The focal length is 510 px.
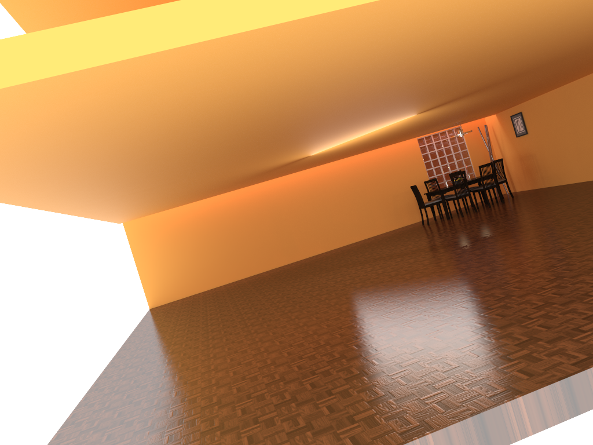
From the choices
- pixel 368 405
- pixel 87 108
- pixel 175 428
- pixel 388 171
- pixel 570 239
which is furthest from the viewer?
pixel 388 171

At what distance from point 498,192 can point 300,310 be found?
5.87m

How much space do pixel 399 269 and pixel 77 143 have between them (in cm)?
405

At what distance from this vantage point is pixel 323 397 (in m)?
2.76

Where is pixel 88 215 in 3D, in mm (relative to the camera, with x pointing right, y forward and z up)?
(-2671, 6588, 85)

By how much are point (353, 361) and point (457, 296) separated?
48.6 inches

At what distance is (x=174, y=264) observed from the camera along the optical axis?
396 inches

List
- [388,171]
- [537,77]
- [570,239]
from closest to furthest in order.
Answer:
1. [570,239]
2. [537,77]
3. [388,171]

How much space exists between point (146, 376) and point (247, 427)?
2.10 m

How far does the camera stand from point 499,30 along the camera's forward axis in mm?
3247

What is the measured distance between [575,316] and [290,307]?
326 centimetres

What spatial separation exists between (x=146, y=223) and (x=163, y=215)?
36 centimetres

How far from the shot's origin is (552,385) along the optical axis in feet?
7.04

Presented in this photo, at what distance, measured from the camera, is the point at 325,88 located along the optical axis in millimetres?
3390

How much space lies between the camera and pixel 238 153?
203 inches

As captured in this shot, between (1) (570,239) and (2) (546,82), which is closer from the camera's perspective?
(1) (570,239)

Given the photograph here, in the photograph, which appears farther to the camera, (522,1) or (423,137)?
(423,137)

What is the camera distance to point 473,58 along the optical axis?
12.8 ft

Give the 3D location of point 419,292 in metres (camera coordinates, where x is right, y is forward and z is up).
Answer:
(1.08, 4.51, -0.61)

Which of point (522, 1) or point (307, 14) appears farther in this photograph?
point (522, 1)

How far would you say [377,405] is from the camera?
245cm

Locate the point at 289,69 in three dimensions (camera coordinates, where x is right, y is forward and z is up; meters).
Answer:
(-0.03, 2.67, 0.79)

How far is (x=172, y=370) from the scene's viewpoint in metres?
4.40
